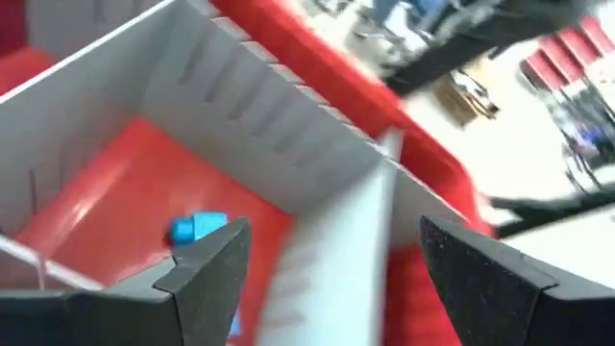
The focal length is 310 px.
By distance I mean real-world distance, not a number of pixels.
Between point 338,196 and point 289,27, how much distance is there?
0.645ft

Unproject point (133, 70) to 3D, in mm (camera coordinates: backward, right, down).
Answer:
(-276, -158, -94)

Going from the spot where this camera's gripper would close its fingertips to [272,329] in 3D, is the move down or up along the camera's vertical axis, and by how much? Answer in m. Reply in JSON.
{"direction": "down", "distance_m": 0.135}

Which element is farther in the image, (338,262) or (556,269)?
(338,262)

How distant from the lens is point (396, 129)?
1.284ft

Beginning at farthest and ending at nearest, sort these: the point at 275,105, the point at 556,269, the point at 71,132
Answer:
the point at 275,105 → the point at 71,132 → the point at 556,269

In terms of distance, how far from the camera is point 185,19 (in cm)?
28.2

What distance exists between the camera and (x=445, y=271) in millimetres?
89

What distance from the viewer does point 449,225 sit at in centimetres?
9.3

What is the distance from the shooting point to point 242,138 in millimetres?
371

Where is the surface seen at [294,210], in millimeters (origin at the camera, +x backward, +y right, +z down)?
(-435, -22, 49)

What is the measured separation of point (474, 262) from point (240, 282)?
0.064 meters

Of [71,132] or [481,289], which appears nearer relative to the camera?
[481,289]

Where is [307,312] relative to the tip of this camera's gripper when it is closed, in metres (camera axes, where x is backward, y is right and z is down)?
(-0.171, -0.013, 0.105)

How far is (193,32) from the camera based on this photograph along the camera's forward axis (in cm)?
28.9

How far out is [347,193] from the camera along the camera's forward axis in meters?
0.364

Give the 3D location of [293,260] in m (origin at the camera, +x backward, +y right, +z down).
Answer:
(-0.362, -0.019, 0.099)

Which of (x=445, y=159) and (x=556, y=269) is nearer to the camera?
(x=556, y=269)

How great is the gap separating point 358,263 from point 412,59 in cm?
29.2

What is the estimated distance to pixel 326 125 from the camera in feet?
1.086

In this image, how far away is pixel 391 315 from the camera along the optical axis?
0.366 meters

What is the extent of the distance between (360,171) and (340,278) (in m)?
0.136

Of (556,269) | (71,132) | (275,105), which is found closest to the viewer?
(556,269)

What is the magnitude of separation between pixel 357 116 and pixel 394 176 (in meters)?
0.088

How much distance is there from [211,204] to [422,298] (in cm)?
27.1

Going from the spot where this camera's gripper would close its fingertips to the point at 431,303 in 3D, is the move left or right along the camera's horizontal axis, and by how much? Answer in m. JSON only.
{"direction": "right", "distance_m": 0.124}

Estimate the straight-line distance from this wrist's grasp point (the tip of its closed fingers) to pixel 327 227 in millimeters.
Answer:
242
